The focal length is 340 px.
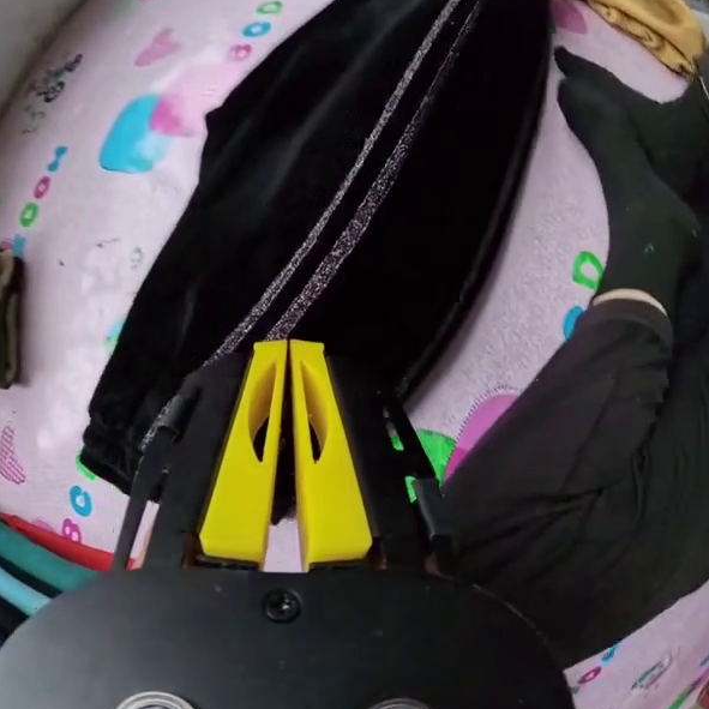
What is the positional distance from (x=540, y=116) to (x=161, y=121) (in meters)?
0.491

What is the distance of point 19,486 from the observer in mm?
316

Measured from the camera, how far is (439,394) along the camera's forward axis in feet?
1.029

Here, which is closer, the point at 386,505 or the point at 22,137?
the point at 386,505

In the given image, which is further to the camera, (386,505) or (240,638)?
(386,505)

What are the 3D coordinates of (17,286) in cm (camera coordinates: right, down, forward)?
(-47.9, -10.1, 31.7)

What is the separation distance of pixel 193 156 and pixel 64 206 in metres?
0.221

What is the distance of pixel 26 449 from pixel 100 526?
0.169 metres

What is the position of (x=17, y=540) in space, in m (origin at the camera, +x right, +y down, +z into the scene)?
(-0.417, 0.255, 0.247)

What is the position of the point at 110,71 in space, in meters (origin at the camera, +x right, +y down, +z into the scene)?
(-0.377, -0.490, 0.343)

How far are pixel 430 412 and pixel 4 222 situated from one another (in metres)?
0.704

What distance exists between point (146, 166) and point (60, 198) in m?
0.164

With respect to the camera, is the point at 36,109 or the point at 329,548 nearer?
the point at 329,548

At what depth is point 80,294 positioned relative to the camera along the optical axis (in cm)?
32.5

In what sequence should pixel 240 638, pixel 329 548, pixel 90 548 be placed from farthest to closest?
pixel 90 548 → pixel 329 548 → pixel 240 638

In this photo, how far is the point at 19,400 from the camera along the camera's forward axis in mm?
321

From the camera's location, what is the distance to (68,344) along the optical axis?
1.057 ft

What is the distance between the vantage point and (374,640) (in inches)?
1.76

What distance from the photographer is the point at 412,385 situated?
1.027 feet

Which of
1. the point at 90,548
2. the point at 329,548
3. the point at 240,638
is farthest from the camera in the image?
the point at 90,548

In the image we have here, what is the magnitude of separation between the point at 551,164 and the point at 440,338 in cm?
25.4

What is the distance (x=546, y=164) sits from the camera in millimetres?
330

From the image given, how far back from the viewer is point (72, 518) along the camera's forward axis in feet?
1.028
